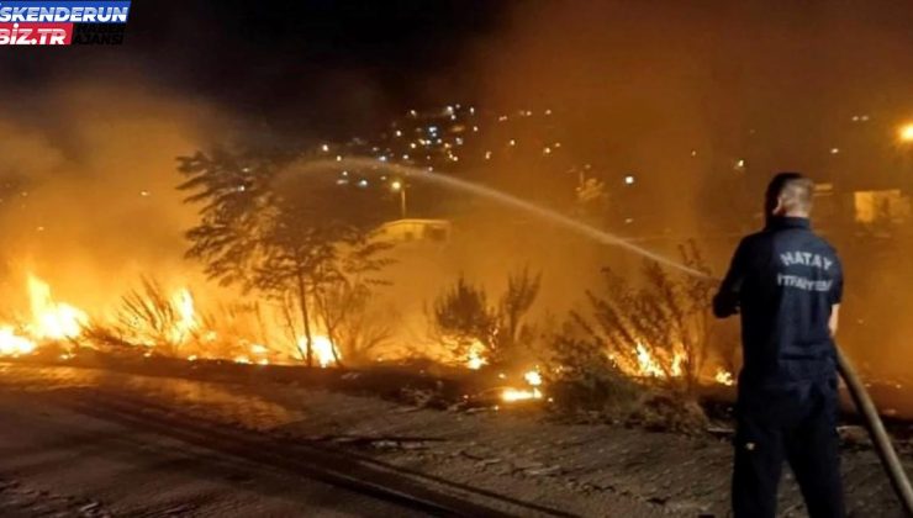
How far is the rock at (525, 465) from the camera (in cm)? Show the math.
Endpoints: (511, 460), (542, 464)
Real size ≈ 19.0 cm
Apparent size = √((542 - 511)² + (464 - 460)²) = 31 px
Focal length ≈ 880 px
Distance from the camera = focal length × real size / apparent size = 880 × 19.0 / 31 = 539.4 cm
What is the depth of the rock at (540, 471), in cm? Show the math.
Endpoints: (524, 472), (560, 468)
Real size ≈ 21.5 cm
Apparent size = √((560 - 524)² + (472 - 468)²) = 36 px
Distance from the camera = focal length × real size / apparent size = 880 × 21.5 / 36 = 525.6 cm
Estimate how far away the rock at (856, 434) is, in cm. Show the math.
Endpoints: (838, 433), (869, 436)
Real size ≈ 19.6 cm
Apparent size = √((869 - 838)² + (436 - 433)²) = 31 px
Distance from the camera = focal length × real size / apparent size = 880 × 19.6 / 31 = 556.4 cm
